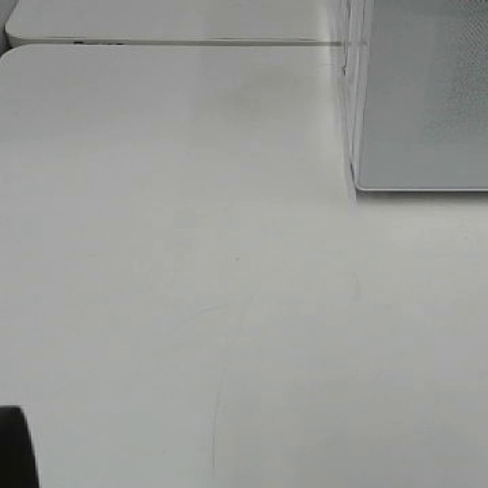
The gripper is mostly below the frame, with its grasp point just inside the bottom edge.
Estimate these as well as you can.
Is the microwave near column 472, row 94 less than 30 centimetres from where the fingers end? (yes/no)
No
